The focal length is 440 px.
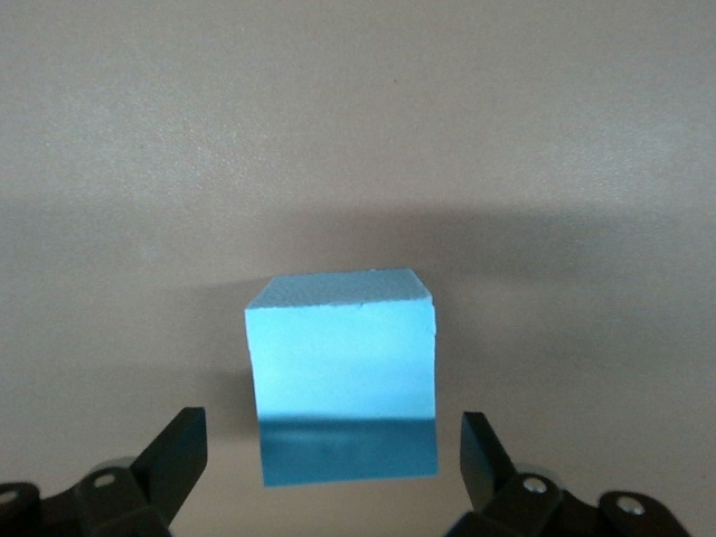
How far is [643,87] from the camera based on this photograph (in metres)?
0.182

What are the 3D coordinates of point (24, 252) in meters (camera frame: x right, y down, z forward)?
(-0.144, -0.009, 0.183)

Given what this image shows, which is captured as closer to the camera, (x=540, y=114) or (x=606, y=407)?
(x=540, y=114)

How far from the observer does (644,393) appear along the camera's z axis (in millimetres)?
203

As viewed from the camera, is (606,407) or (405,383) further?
(606,407)

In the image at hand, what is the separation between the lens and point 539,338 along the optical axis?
19.7 cm

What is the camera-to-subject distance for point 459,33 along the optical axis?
17.6cm

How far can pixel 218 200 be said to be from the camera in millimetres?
183

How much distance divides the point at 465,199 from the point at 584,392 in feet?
0.350

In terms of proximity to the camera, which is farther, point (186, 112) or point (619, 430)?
point (619, 430)

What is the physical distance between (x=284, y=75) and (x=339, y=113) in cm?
2.7

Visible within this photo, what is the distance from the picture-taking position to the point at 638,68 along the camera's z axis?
0.181 meters

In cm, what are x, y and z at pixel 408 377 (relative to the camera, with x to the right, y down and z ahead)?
(1.4, 3.1, 13.0)

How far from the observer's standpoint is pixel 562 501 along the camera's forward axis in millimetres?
101

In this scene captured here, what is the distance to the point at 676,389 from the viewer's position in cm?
20.3

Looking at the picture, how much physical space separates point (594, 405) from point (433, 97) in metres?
0.159

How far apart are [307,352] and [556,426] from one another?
141 mm
